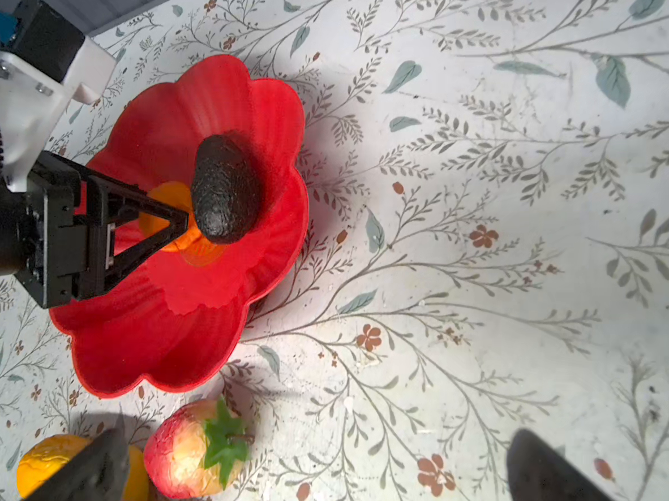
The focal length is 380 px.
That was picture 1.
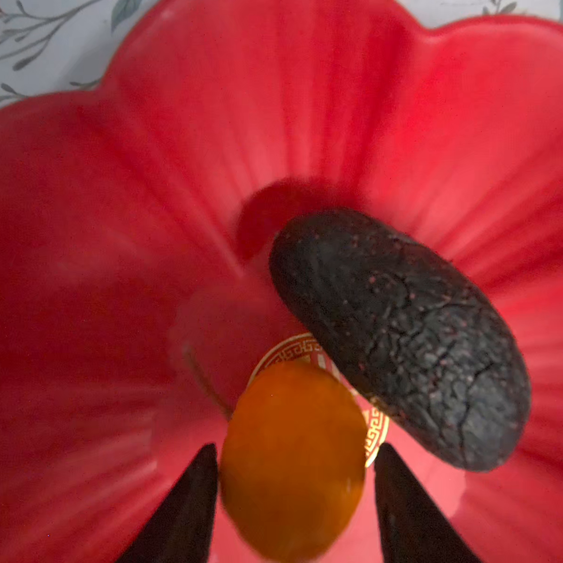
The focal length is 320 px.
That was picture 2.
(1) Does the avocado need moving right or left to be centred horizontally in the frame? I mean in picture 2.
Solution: left
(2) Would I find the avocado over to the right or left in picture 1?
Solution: left
